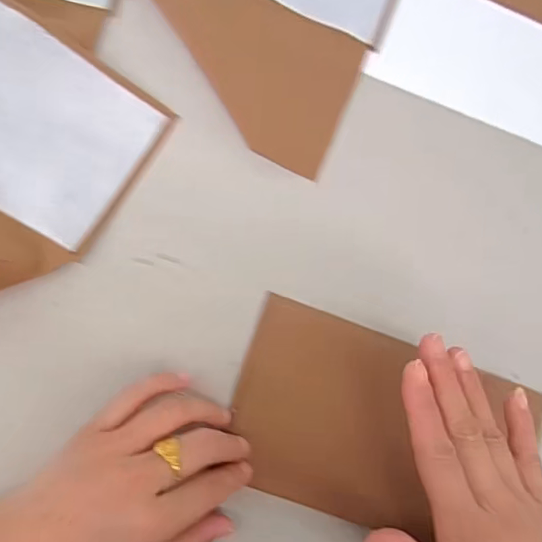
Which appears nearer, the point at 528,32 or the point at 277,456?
the point at 277,456

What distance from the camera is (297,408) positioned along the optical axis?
303mm

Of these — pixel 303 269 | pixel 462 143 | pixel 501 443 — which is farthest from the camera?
pixel 462 143

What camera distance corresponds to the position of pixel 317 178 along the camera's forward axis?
0.35 metres

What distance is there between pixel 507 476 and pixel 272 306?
0.495 ft

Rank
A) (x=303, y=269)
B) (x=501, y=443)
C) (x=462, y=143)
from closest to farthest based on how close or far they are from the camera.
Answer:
(x=501, y=443) → (x=303, y=269) → (x=462, y=143)

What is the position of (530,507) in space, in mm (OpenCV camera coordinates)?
(128, 122, 278)

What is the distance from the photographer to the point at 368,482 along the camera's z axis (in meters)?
0.30

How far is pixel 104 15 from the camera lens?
1.069ft

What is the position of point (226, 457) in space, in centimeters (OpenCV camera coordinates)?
(-2.6, 10.0, 26.1)

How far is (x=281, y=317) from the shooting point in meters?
0.32

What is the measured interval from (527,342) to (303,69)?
23.3 cm

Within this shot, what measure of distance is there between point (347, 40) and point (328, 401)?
0.24 metres

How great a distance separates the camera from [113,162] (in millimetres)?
309

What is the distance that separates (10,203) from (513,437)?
321 millimetres

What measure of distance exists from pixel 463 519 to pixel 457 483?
16 millimetres

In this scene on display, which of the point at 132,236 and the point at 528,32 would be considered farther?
the point at 528,32

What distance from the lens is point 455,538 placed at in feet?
0.83

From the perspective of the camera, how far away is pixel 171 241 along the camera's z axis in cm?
31.4

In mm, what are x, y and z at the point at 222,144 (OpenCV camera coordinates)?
(-36, -83, 335)

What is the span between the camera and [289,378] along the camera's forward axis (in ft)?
1.01

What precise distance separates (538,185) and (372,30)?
15.7 centimetres

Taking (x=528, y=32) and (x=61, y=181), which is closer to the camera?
(x=61, y=181)
